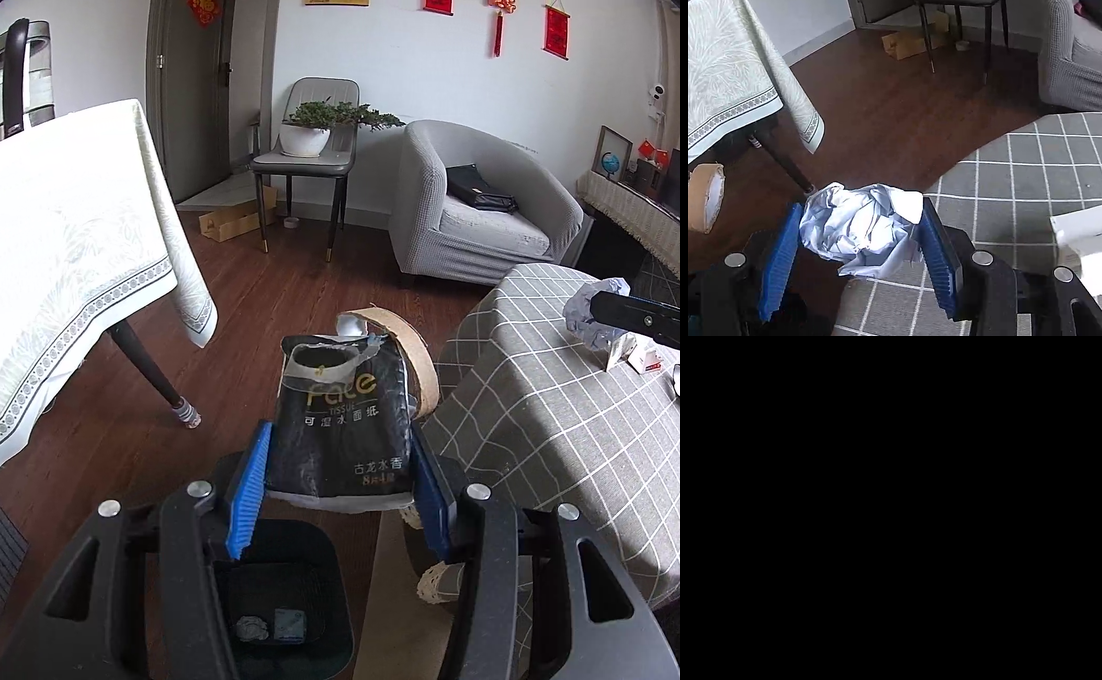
Depth-wise, which is further back, the crumpled pale blue-white paper near (859,226) or the spot at pixel (871,159)?
The spot at pixel (871,159)
Please report the distance between the lens and the grey checked cloth near (1068,166). [centimetres] Round it.
Approx. 23 cm
What is the distance between the camera and the spot at pixel (739,31) (centimetres)? Round it.
Approx. 43 cm
From where this photo was taken, how far away is the spot at pixel (906,1) (centimetres)? Round it.
Approx. 239 cm
At what distance from the camera does the spot at pixel (747,192) appear (centimetres)? Round it.
Approx. 102 cm
